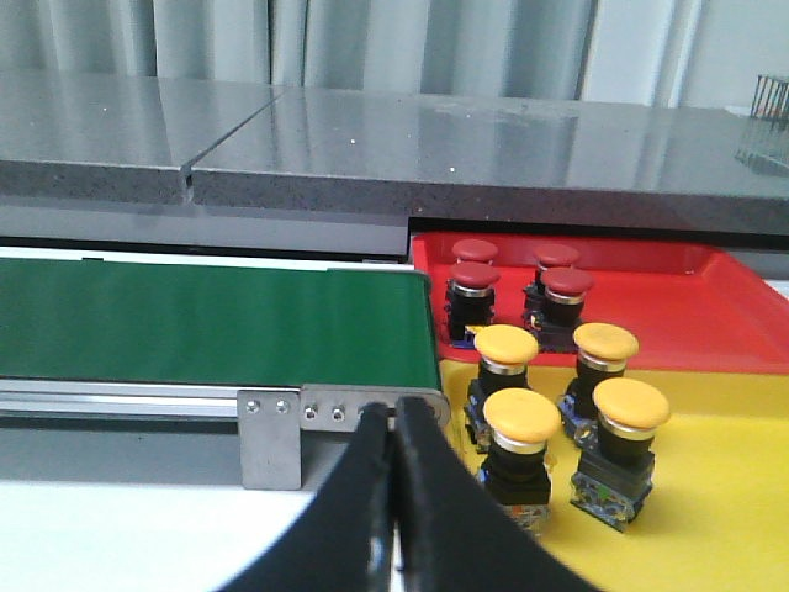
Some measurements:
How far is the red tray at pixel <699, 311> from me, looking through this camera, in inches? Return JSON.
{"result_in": 22.6}
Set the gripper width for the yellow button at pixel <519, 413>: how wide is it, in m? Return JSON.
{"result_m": 0.036}
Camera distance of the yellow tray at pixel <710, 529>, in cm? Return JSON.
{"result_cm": 33.6}
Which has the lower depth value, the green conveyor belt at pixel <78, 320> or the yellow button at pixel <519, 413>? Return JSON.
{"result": "yellow button"}
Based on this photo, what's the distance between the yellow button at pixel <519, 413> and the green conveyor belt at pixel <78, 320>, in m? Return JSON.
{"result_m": 0.271}
